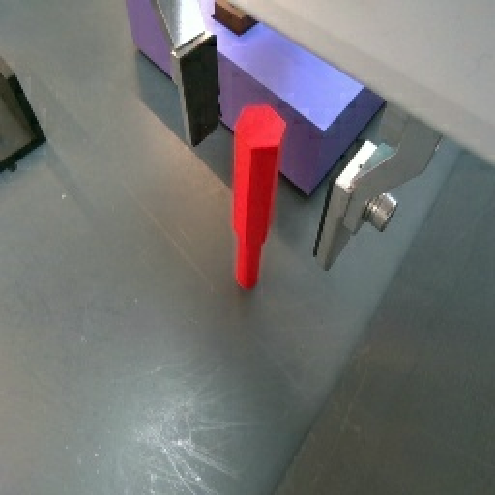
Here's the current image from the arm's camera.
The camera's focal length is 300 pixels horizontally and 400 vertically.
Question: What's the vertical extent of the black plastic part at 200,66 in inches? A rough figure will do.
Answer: 4 inches

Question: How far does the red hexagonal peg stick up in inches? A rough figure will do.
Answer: 4 inches

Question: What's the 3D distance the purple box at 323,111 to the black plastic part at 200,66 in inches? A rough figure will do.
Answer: 4 inches

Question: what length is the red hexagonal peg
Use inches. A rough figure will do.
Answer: 4 inches

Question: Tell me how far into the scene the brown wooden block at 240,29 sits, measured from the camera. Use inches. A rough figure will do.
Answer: 9 inches

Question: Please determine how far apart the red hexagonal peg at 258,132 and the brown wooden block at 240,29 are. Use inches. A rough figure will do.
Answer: 6 inches

